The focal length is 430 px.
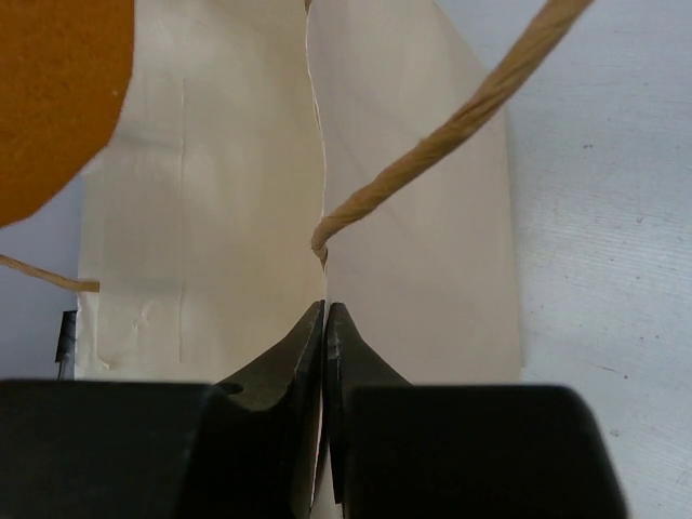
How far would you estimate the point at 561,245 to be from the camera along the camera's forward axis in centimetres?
38.1

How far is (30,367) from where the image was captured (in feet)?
2.42

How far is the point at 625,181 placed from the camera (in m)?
0.36

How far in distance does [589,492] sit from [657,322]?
0.40 metres

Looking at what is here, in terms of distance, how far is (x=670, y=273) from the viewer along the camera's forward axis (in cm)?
34.1

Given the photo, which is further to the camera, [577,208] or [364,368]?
[577,208]

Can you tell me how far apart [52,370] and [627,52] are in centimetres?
96.3

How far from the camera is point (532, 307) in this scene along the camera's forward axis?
390mm

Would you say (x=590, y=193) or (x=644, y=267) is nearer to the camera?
(x=644, y=267)

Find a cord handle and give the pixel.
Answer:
(454, 119)

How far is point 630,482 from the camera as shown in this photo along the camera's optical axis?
345 millimetres

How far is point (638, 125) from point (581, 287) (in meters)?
0.14

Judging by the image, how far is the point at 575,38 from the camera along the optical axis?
1.263 feet

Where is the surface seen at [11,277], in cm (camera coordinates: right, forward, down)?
(-54.4, 67.9, 1.9)

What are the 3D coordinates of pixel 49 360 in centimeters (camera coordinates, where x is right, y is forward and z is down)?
(-54.1, 76.2, 17.2)

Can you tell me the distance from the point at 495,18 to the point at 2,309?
819mm

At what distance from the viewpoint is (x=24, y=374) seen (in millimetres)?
732

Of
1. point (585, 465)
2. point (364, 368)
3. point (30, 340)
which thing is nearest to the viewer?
point (585, 465)
